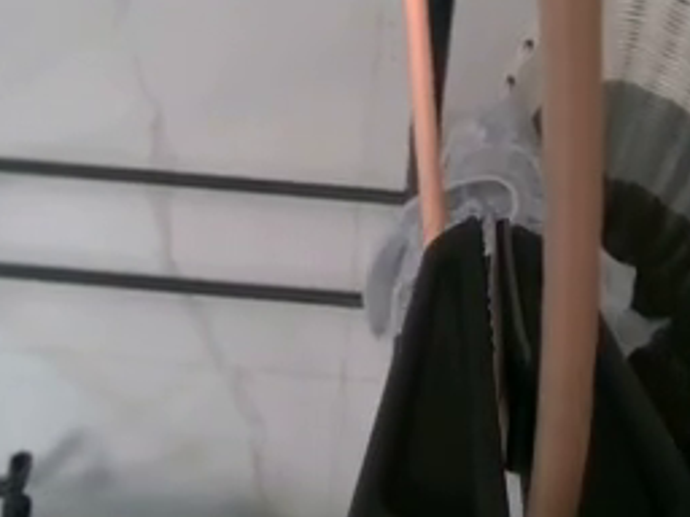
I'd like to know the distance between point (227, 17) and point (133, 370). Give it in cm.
About 50.5 centimeters, straight-line.
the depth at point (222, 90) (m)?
Maybe 1.207 meters.
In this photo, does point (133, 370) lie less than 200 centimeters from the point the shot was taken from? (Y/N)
Y.
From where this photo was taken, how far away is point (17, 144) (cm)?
Roughly 119.5 centimeters from the viewpoint.
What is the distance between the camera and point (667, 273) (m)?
About 0.997 meters from the camera.
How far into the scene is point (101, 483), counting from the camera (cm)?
Depth: 105.7 centimeters.
